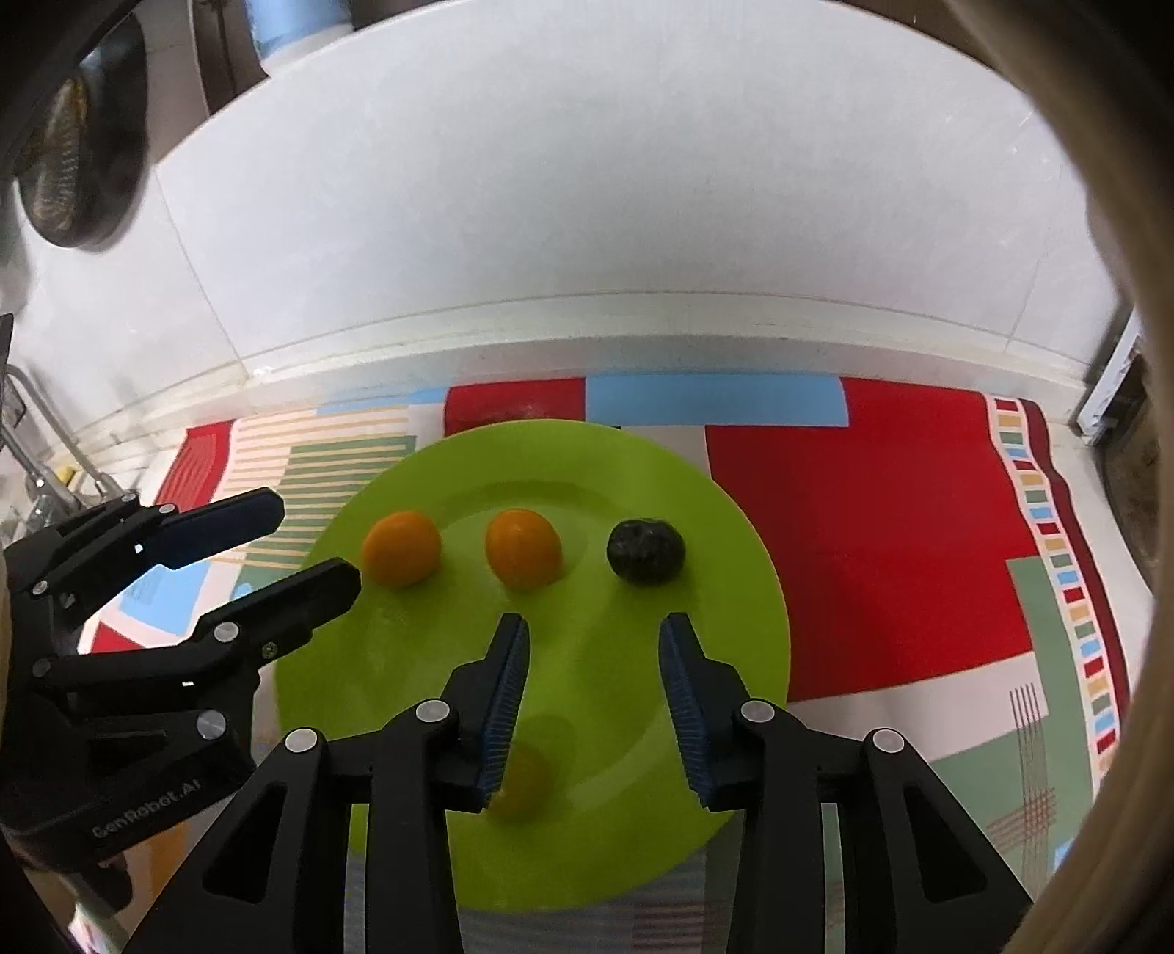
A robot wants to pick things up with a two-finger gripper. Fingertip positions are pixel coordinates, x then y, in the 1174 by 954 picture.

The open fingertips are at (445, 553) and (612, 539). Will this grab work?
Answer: No

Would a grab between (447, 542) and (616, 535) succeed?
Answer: No

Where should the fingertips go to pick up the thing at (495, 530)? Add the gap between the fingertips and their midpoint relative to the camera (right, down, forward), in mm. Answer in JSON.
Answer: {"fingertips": [[469, 581], [581, 537]], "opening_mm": 52, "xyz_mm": [-29, 24, 191]}

